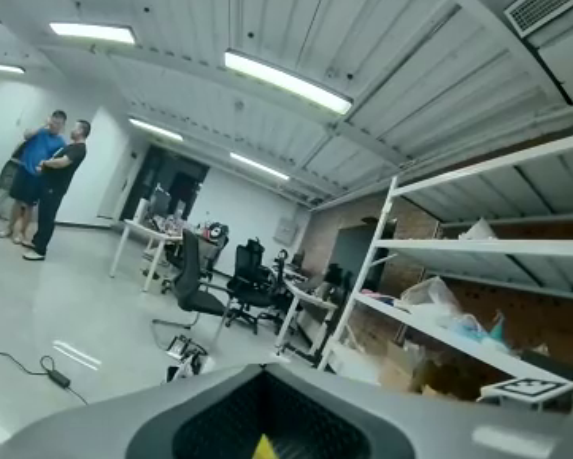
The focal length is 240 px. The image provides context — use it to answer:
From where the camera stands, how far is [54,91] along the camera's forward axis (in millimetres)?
2762

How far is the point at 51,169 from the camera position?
5.532 feet

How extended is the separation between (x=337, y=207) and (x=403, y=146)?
5.825 ft

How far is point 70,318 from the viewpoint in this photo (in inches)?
48.87

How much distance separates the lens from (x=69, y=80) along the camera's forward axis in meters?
2.853

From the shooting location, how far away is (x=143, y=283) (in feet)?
8.586

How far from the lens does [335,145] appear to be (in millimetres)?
3322

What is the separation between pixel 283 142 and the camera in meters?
3.805

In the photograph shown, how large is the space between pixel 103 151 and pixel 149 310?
3557 millimetres

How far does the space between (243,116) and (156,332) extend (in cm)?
313.1

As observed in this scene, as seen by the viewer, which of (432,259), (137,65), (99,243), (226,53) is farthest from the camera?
(99,243)

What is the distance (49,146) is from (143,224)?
4.612 ft

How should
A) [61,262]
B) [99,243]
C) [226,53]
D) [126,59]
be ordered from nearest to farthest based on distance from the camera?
[226,53] → [61,262] → [126,59] → [99,243]

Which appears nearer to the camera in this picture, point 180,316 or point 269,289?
point 180,316

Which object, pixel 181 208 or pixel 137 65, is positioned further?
pixel 181 208

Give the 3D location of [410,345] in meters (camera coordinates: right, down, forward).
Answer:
(0.621, 0.557, 1.058)

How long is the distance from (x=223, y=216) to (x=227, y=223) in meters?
0.158

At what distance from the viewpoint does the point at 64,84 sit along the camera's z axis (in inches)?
111.21

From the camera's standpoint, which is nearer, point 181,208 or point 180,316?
point 180,316

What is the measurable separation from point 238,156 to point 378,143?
2.435 m

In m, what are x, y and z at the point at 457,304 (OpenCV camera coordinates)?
(0.952, 0.393, 1.164)

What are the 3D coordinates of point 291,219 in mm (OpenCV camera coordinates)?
(100, -191, 4821)

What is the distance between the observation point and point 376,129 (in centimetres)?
265.9
